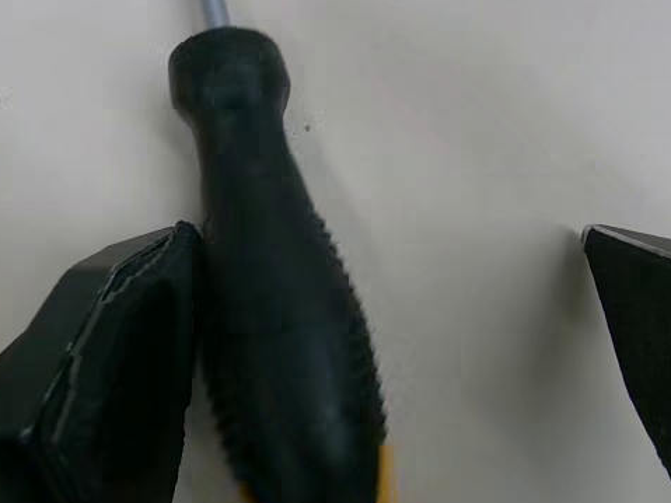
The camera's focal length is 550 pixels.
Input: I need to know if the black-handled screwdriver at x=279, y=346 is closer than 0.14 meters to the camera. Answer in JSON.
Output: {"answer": true}
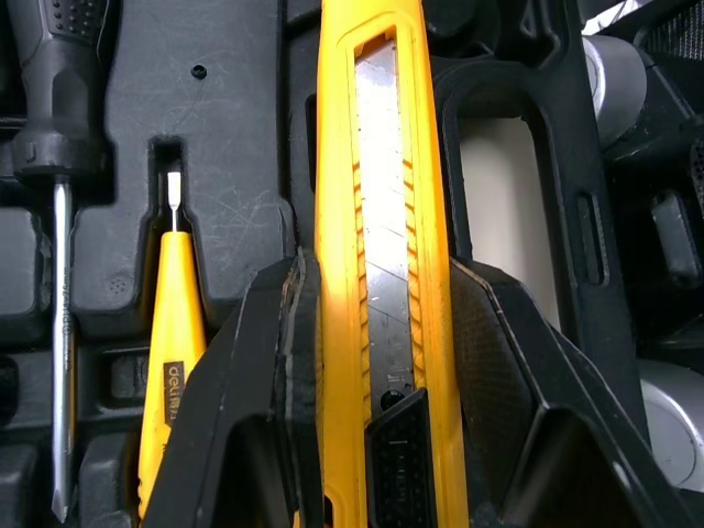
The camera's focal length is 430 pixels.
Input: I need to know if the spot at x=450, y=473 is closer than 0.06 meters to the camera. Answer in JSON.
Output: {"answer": false}
